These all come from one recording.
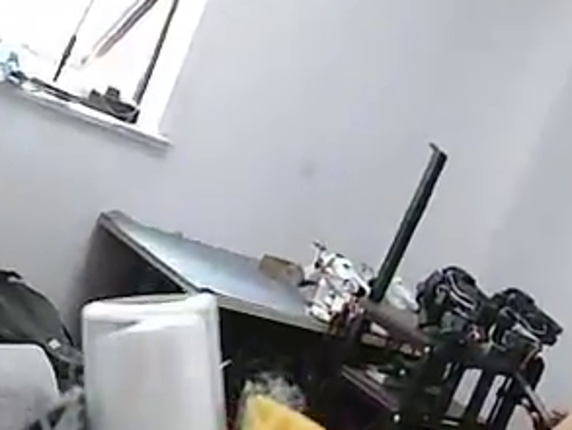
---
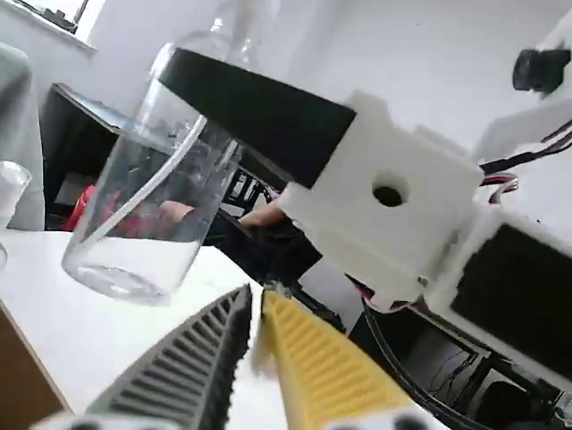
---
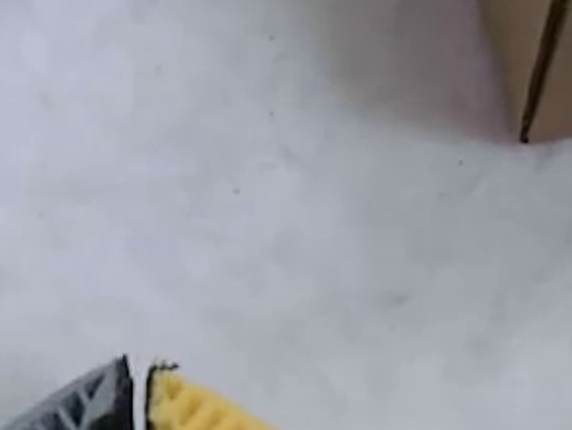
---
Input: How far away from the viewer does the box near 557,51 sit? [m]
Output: 0.15 metres.
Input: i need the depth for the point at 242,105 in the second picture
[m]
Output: 0.12 metres.
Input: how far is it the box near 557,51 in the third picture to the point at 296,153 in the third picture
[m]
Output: 0.06 metres.
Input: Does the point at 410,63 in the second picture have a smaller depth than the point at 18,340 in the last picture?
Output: No.
